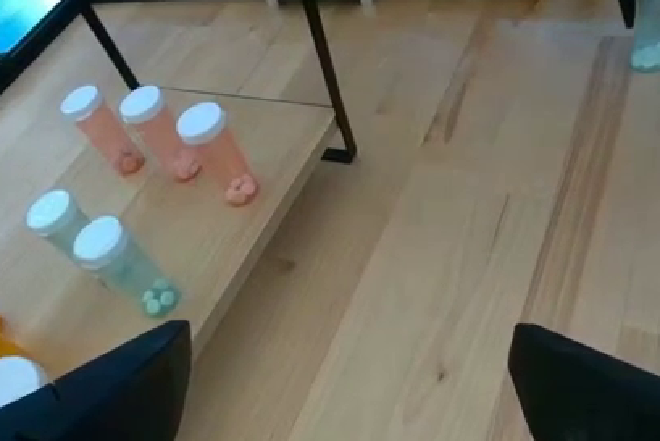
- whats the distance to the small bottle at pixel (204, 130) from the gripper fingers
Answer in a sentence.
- From the end effector fingertips to the small bottle at pixel (204, 130) it is 0.199 m.
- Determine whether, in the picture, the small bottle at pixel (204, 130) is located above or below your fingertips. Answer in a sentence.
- In the picture, the small bottle at pixel (204, 130) is above the fingertips.
